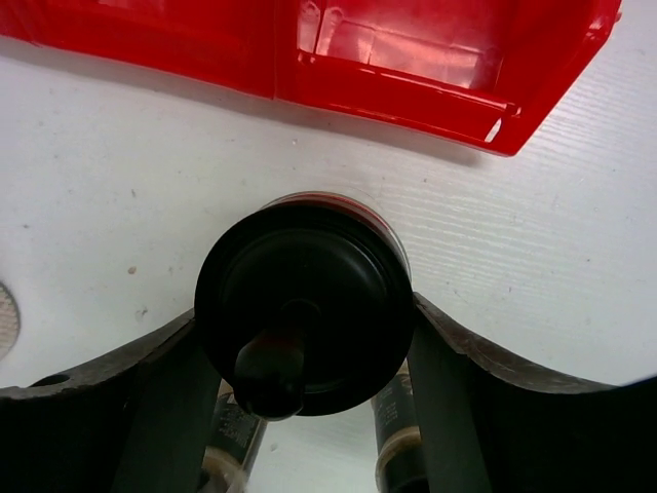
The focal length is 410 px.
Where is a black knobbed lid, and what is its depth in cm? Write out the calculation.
Location: (304, 300)
Edge pixels: (202, 337), (408, 280)
Apparent span = sqrt((408 - 202)**2 + (337 - 280)**2) = 214 px
Actual span ~ 6.0 cm
Distance from the camera = focal length * actual span / apparent span = 410 * 6.0 / 214 = 11.5 cm
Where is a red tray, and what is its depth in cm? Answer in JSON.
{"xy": [470, 72], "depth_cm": 21.4}
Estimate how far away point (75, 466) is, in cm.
6.1
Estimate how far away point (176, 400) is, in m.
0.095
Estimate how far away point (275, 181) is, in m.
0.231
